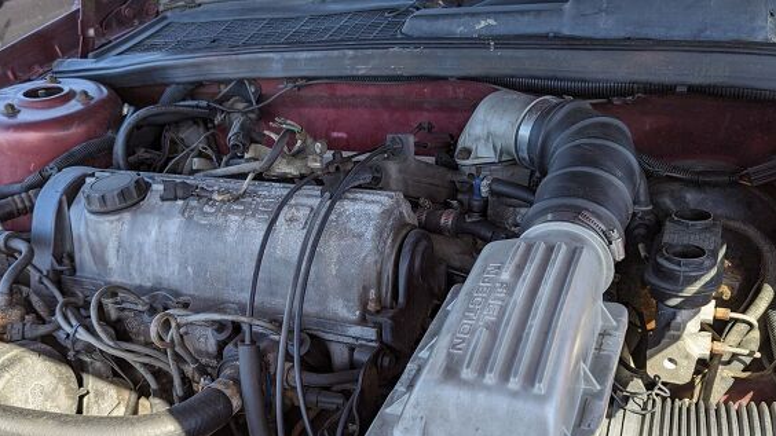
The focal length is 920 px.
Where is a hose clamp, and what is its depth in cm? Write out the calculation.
Position in the image: (529, 127)
Opposite edges: (518, 160), (544, 96)
Size in pixels = √((544 - 518)² + (160 - 96)²) = 69 px
Physical size ≈ 6.6 cm
Depth = focal length × physical size / size in pixels = 920 × 6.6 / 69 = 88.0 cm
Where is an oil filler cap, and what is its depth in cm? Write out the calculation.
Position in the image: (114, 193)
Opposite edges: (84, 198), (149, 184)
Size in pixels = √((149 - 84)² + (198 - 184)²) = 66 px
Physical size ≈ 6.5 cm
Depth = focal length × physical size / size in pixels = 920 × 6.5 / 66 = 90.6 cm
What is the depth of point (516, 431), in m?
0.56
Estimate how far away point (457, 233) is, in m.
0.87
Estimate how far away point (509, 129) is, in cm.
89.2
